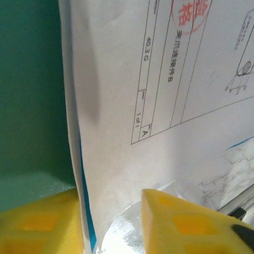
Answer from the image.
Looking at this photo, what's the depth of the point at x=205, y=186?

0.204 m.

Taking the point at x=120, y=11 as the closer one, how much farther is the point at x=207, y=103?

0.064 m.

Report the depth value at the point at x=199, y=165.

0.171 m.

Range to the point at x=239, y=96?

0.154 m.

